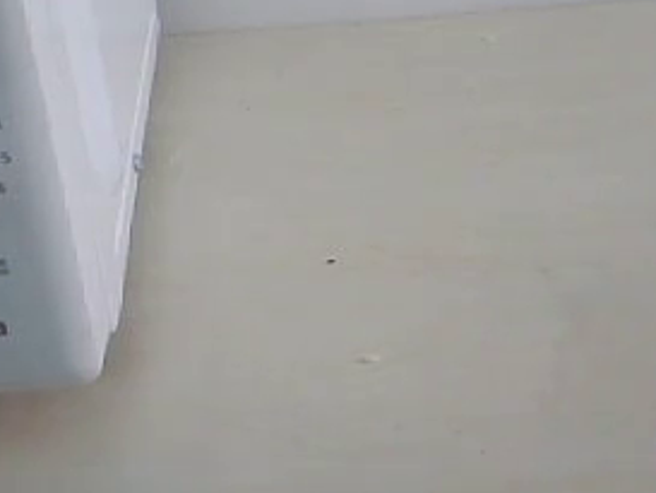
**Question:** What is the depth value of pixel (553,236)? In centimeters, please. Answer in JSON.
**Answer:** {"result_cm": 48.9}

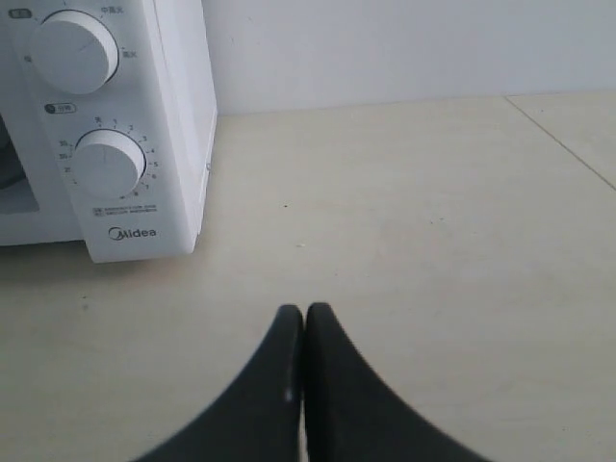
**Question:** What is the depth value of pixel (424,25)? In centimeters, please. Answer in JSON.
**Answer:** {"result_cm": 63.6}

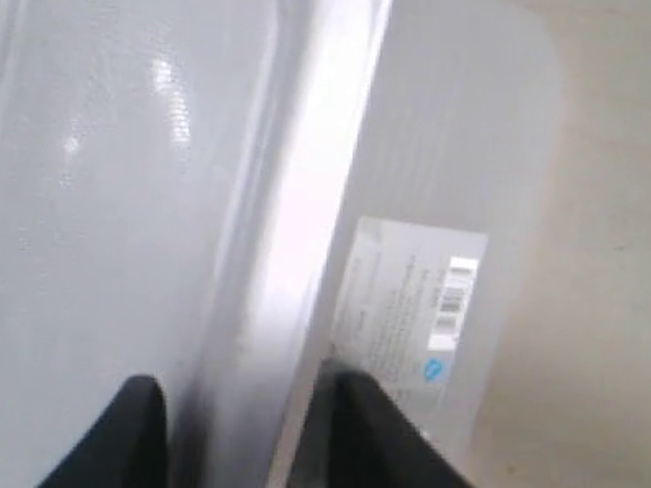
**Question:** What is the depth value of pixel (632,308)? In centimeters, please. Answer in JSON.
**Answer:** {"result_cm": 13.6}

